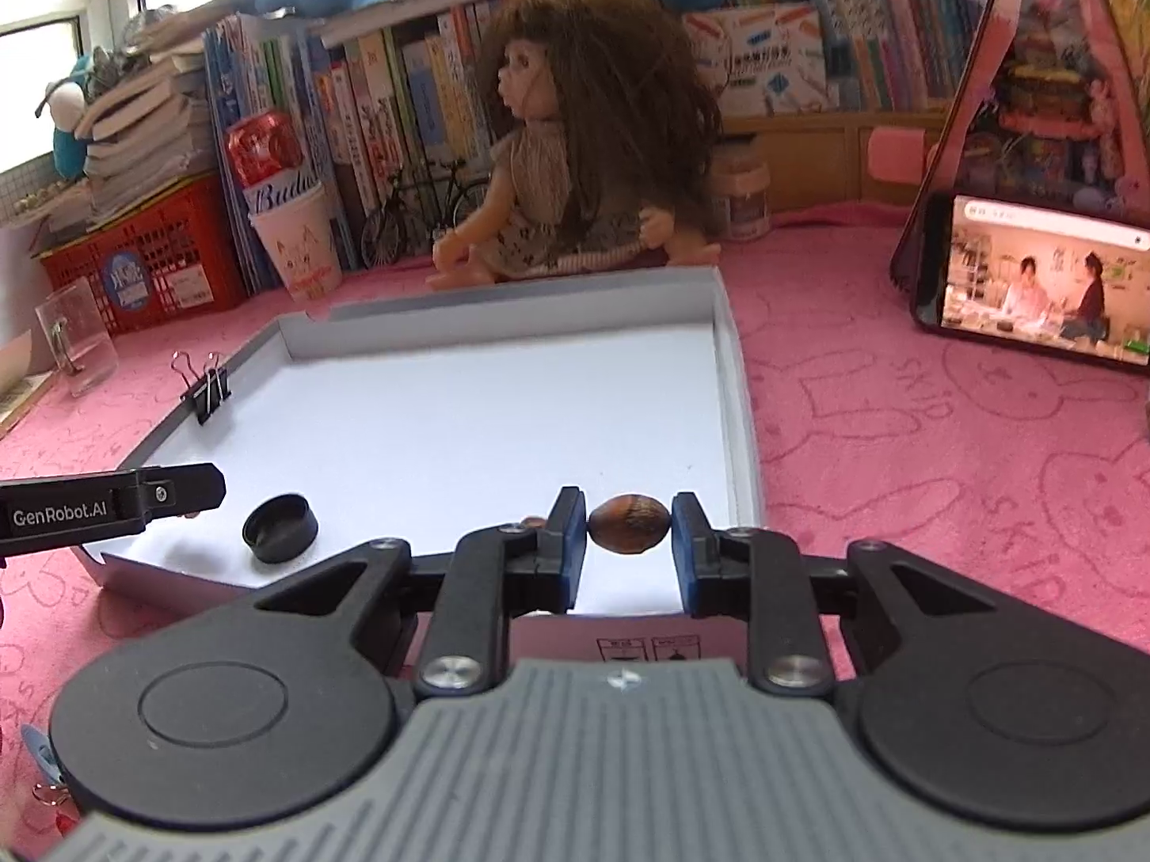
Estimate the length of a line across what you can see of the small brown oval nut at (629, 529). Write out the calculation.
True size ≈ 1.5 cm
Endpoints: (629, 494), (629, 555)
Size in the image = 555 - 494 = 61 px
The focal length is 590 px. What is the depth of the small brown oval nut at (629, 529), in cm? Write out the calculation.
Distance from the camera = focal length × true size / size in the image = 590 × 1.5 / 61 = 14.5 cm
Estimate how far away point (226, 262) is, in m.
0.527
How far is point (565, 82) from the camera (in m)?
0.365
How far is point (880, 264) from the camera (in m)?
0.390
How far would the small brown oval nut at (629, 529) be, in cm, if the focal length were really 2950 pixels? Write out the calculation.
Distance from the camera = focal length × true size / size in the image = 2950 × 1.5 / 61 = 72.5 cm
